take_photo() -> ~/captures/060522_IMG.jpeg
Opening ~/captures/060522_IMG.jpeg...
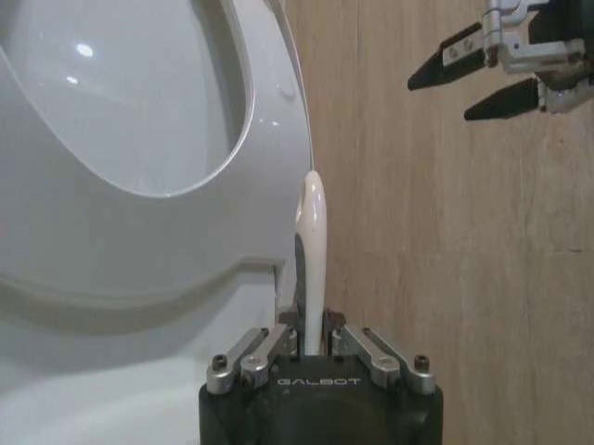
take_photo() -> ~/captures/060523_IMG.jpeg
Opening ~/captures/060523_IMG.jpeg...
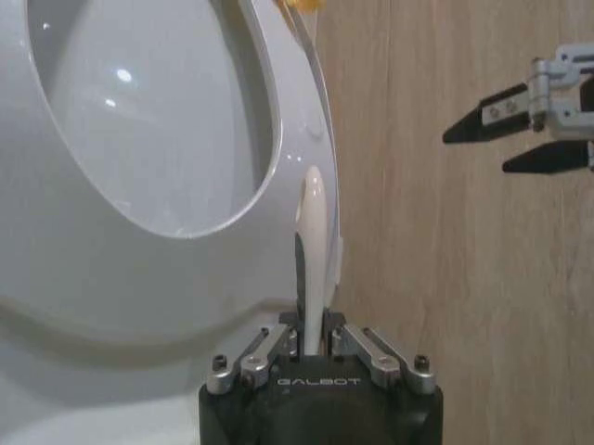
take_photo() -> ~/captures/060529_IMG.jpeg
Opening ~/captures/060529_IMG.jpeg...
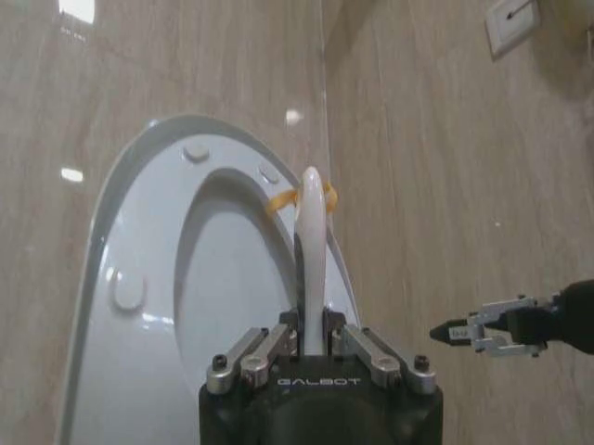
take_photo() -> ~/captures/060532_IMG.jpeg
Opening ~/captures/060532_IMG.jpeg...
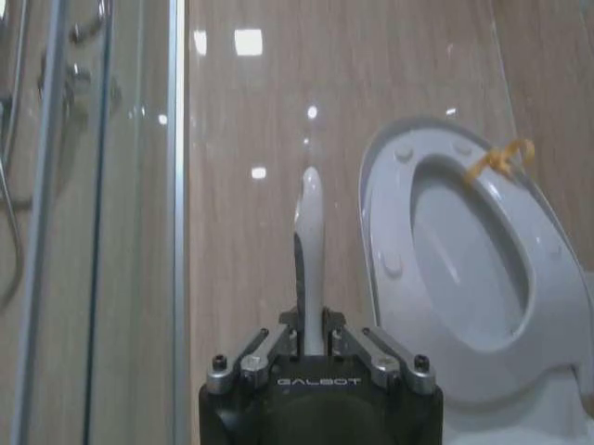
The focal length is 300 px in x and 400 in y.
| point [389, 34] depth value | 973 millimetres |
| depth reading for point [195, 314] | 754 millimetres |
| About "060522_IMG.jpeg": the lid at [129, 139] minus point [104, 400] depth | 61 millimetres |
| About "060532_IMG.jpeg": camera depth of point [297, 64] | 918 millimetres |
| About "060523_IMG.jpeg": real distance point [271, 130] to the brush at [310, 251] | 181 millimetres |
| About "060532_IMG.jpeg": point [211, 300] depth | 760 millimetres |
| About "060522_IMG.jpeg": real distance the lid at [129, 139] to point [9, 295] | 140 millimetres |
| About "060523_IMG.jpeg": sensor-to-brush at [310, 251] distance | 169 millimetres |
